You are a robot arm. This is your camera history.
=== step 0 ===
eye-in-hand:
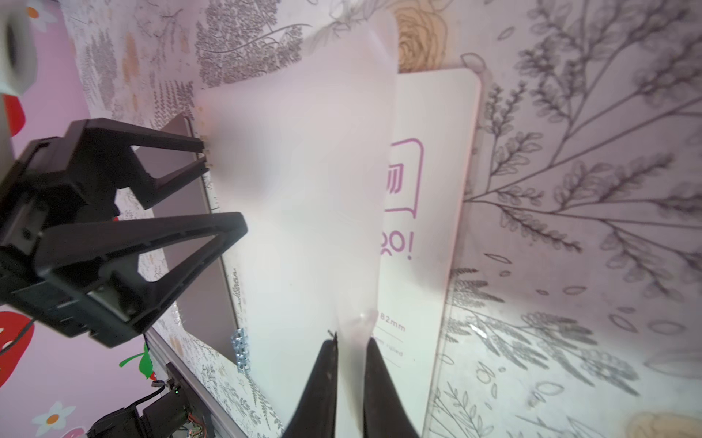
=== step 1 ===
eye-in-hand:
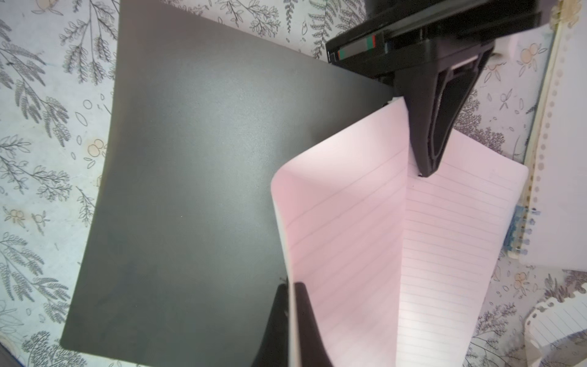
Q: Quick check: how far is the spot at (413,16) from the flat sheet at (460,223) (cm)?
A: Approximately 18 cm.
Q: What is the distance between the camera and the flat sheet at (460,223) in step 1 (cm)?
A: Approximately 20 cm.
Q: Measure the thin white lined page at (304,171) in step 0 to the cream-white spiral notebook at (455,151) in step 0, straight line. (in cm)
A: Approximately 9 cm.
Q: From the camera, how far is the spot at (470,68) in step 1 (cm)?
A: Approximately 12 cm.
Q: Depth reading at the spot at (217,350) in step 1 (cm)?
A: Approximately 18 cm.
